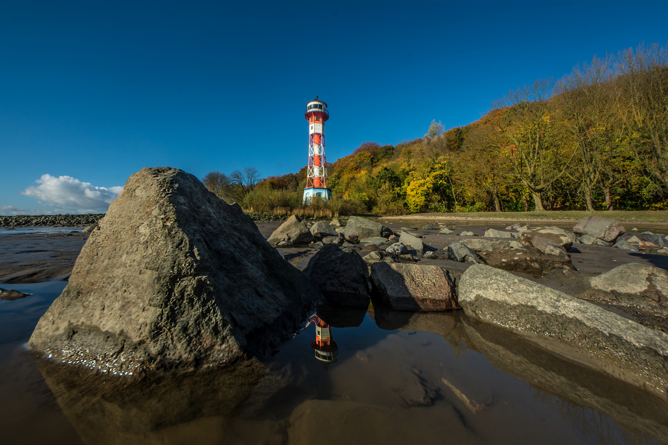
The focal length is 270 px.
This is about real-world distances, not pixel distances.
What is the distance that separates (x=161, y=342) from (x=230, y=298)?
0.54m

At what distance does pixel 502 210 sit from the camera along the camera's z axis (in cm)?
2911

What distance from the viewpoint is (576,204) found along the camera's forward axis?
79.2 feet

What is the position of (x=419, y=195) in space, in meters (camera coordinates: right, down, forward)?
(10.25, -3.30, 32.00)

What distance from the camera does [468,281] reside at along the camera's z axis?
3186mm

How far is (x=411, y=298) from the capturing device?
3324 mm

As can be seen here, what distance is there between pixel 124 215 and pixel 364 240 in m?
7.20

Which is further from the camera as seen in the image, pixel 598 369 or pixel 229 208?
pixel 229 208

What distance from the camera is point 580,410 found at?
1.61 metres

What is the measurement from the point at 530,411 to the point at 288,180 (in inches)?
2370

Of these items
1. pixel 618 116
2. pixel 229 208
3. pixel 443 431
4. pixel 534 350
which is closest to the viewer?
pixel 443 431

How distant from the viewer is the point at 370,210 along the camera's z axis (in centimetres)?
3766

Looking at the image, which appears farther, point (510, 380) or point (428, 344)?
point (428, 344)

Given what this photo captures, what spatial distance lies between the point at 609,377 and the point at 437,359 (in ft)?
3.86

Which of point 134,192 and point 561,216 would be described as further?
point 561,216

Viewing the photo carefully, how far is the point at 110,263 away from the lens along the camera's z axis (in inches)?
86.3

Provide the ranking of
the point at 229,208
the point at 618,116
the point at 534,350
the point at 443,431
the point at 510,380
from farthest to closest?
the point at 618,116, the point at 229,208, the point at 534,350, the point at 510,380, the point at 443,431

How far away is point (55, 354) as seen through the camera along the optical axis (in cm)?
196

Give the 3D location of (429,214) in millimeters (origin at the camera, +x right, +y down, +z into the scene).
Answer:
(10278, -866, 28625)

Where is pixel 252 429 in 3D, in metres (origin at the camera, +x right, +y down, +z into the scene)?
(-0.42, 1.07, 1.37)

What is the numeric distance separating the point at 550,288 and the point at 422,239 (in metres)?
6.46

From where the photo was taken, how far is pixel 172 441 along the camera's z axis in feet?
4.15

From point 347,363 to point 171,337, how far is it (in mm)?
1302
